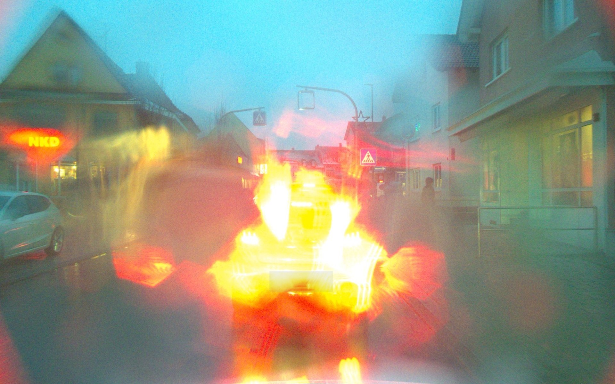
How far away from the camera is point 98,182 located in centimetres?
3555

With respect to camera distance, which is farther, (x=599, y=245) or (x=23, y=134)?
(x=23, y=134)

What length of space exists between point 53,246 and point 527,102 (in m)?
11.5

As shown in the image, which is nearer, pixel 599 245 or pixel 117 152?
pixel 599 245

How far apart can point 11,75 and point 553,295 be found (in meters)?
37.7

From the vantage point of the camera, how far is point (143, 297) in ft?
24.3

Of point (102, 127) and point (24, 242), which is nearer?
point (24, 242)

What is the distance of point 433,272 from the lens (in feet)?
29.6

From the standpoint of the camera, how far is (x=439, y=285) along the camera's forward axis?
7.84m

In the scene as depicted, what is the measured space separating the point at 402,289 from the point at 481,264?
2589mm

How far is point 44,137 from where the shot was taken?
3527 centimetres

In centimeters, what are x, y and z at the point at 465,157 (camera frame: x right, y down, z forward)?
(686, -133, 2322)

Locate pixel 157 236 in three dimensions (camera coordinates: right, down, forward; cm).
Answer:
(-518, 151, 1731)

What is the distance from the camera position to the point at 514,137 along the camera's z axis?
1578 cm

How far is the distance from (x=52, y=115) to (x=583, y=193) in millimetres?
34193

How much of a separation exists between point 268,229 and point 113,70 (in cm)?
3390

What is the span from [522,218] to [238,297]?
39.5 feet

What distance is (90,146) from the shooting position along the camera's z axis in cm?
3576

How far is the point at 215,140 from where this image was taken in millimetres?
30564

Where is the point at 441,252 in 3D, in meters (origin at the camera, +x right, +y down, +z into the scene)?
(2.89, 1.35, 11.53)

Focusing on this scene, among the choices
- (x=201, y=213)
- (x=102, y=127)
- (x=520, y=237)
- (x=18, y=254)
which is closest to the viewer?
(x=18, y=254)

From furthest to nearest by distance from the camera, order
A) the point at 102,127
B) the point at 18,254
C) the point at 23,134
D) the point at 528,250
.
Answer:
the point at 102,127 → the point at 23,134 → the point at 528,250 → the point at 18,254

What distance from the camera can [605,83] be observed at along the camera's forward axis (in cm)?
1026
